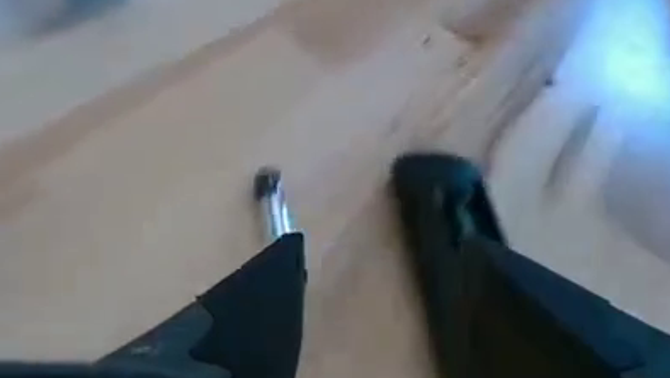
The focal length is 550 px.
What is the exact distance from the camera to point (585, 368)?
0.069 m

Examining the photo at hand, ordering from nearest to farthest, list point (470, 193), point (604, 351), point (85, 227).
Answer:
point (604, 351) < point (85, 227) < point (470, 193)

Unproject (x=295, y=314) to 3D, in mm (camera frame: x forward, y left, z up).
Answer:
(97, 7, -22)

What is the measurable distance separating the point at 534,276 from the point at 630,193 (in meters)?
0.212

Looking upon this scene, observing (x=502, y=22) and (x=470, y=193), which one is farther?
(x=502, y=22)

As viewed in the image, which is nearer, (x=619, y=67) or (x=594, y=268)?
(x=594, y=268)

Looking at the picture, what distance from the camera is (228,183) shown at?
0.205 metres

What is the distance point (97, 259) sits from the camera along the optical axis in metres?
0.174

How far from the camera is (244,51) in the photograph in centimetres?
25.0

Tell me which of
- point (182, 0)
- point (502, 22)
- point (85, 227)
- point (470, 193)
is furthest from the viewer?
point (502, 22)

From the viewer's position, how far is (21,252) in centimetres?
16.8

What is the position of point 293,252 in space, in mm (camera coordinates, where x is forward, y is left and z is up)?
(100, 8, -11)

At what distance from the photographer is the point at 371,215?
21.5 centimetres

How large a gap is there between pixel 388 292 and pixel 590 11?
285 millimetres

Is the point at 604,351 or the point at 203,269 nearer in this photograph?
the point at 604,351

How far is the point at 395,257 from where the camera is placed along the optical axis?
0.678 ft

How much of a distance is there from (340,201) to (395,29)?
0.125 meters

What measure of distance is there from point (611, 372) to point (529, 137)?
0.737 ft

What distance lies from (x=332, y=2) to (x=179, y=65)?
100 mm

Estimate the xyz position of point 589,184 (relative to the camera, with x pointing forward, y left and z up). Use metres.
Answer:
(0.264, -0.121, 0.002)

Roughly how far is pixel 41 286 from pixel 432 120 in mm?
176

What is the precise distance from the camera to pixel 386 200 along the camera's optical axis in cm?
22.2

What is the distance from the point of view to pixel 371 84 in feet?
0.859
